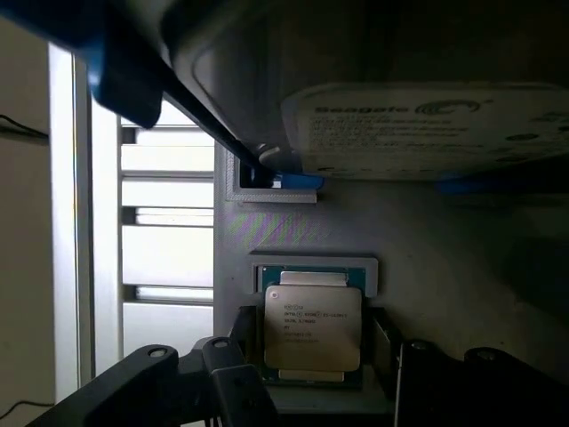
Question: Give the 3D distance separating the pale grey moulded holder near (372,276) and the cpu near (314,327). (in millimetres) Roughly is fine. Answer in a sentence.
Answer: The 3D distance between the pale grey moulded holder near (372,276) and the cpu near (314,327) comes to 33 mm.

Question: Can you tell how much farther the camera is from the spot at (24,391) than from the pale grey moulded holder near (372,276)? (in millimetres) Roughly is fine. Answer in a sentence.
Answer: The range offset of the spot at (24,391) beyond the pale grey moulded holder near (372,276) is 237 mm.

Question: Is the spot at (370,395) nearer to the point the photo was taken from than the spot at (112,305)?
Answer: yes

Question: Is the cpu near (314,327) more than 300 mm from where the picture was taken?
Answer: no

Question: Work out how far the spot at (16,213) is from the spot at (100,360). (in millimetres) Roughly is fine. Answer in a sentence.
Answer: The spot at (16,213) and the spot at (100,360) are 286 mm apart.

